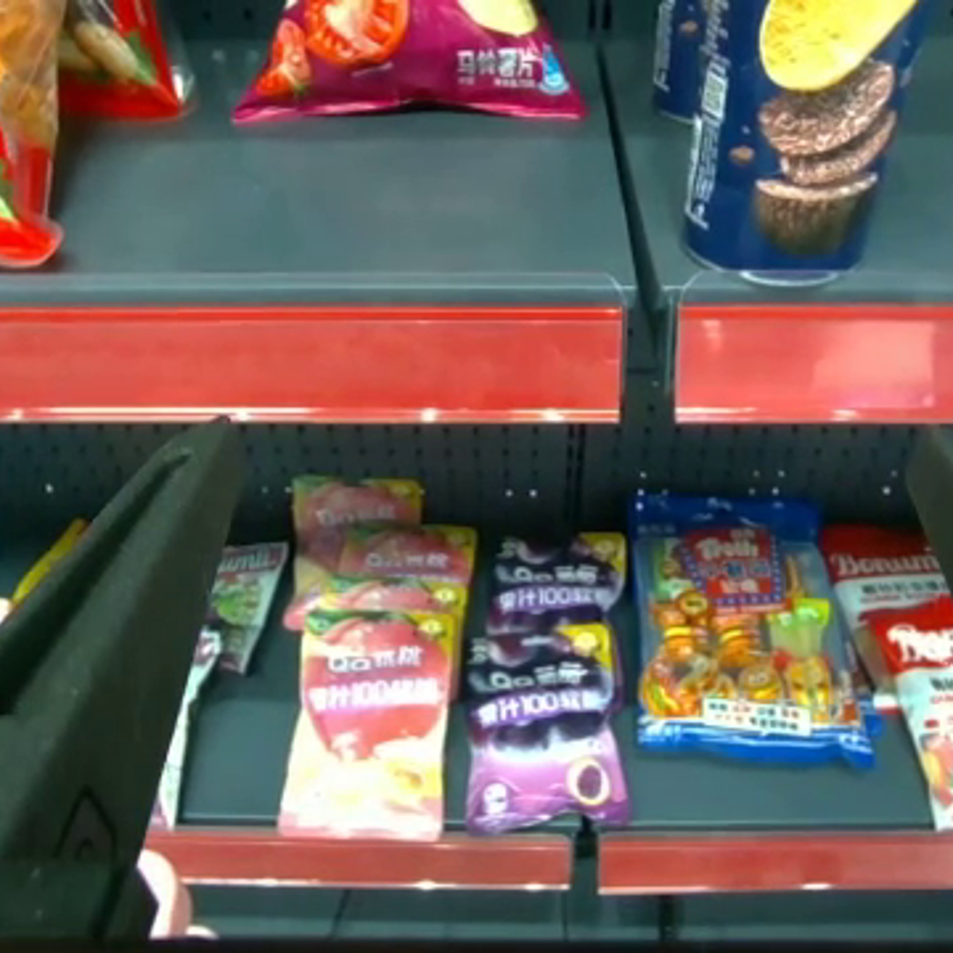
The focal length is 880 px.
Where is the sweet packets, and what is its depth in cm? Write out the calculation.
Pixel: (544, 689)
Edge pixels: (469, 686), (617, 682)
Size in the image = √((617 - 469)² + (686 - 682)²) = 148 px
True size ≈ 10.7 cm
Distance from the camera = focal length × true size / size in the image = 880 × 10.7 / 148 = 63.6 cm
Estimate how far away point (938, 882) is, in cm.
58.0
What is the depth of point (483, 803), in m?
0.572
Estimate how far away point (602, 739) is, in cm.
60.0
